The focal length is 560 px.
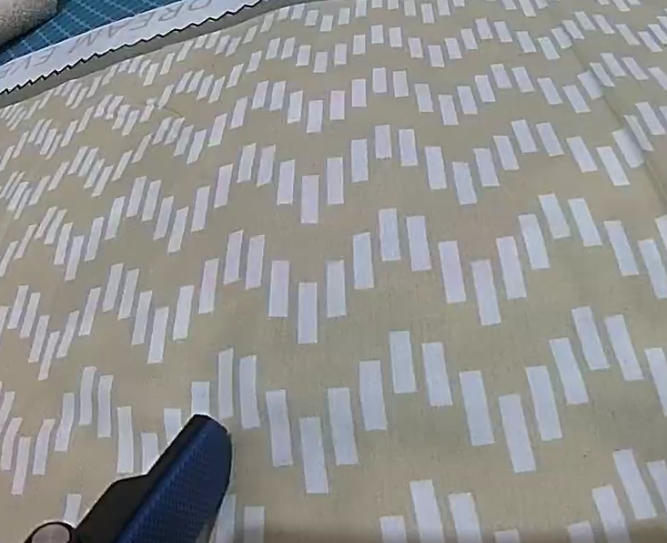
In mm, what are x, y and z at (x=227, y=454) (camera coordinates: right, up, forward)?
(-22, -36, 108)

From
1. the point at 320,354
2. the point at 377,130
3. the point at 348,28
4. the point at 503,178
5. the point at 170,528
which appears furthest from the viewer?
the point at 348,28

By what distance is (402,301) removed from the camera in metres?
0.124

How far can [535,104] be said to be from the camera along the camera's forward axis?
0.517 feet

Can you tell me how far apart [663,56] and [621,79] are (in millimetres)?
27

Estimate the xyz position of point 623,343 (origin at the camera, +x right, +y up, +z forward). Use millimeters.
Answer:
(60, -16, 104)

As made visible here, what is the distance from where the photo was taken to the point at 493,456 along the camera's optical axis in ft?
0.320

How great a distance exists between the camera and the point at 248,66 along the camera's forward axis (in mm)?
205

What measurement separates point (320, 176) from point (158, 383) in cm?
7.0

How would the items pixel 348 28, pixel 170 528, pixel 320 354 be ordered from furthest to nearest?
pixel 348 28, pixel 320 354, pixel 170 528

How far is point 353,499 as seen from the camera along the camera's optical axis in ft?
0.324

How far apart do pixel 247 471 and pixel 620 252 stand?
96mm

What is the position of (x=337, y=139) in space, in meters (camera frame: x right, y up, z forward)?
(0.000, 0.039, 0.163)

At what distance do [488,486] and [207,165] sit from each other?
126 mm

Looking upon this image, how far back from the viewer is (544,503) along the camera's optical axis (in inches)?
3.52

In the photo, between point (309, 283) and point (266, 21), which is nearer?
point (309, 283)

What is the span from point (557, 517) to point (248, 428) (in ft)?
0.209

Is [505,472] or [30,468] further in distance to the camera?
[30,468]

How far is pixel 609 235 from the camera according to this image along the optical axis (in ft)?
0.397

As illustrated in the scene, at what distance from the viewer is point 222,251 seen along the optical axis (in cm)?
14.7

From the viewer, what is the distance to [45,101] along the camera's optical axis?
249 millimetres

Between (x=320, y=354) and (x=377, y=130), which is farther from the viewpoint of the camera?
(x=377, y=130)

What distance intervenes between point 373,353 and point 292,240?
40 millimetres
